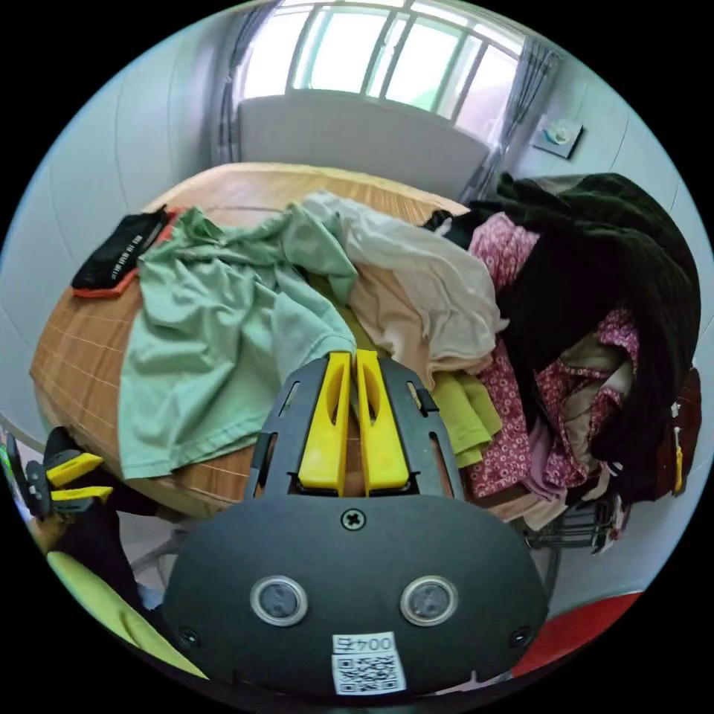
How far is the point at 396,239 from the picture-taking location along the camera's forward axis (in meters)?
0.31

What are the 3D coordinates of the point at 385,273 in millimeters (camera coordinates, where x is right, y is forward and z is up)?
(52, 380, 171)

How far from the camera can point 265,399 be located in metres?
0.28

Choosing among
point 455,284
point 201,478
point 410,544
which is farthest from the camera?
point 455,284

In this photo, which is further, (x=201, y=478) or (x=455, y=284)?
(x=455, y=284)

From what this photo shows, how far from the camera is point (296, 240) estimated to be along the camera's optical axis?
366mm

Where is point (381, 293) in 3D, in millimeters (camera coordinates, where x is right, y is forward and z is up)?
(42, 380, 129)

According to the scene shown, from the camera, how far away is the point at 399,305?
0.38 meters

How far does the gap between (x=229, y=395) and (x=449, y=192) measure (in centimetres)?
253.2

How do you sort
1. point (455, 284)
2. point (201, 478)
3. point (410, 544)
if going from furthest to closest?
point (455, 284) > point (201, 478) > point (410, 544)

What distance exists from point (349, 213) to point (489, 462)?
53.4 cm

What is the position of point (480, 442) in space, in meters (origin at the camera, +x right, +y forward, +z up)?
(0.171, 0.251, -0.112)

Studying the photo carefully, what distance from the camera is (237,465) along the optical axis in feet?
0.77

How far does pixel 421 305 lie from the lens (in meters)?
0.37

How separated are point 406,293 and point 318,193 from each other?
1.403ft

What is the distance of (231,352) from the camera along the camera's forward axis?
0.30 metres

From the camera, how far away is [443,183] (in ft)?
5.11

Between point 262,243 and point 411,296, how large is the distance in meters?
0.35

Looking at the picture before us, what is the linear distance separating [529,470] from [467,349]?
0.830 feet

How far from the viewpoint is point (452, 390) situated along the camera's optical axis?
313 mm

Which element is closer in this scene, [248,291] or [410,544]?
[410,544]

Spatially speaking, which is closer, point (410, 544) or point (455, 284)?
point (410, 544)

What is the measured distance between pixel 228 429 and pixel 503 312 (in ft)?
1.66
